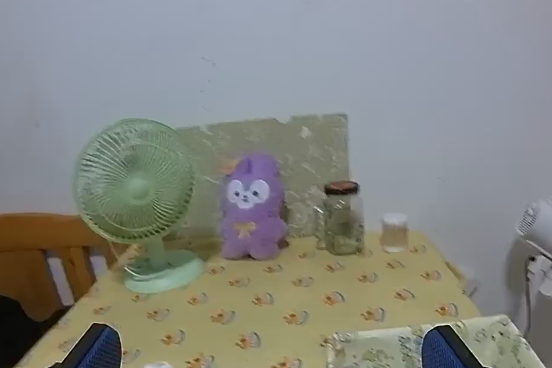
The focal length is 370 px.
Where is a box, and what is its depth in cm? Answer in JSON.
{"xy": [367, 364], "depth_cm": 35.0}
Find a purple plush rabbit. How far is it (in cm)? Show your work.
Pixel: (251, 193)
Edges: (253, 154), (253, 257)
Apparent size = 257 - 154 = 103 px
True size: about 22.8 cm
Depth = focal length * true size / apparent size = 370 * 22.8 / 103 = 81.9 cm
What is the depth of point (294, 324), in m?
0.543
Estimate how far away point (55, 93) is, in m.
0.810
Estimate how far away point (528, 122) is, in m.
0.733
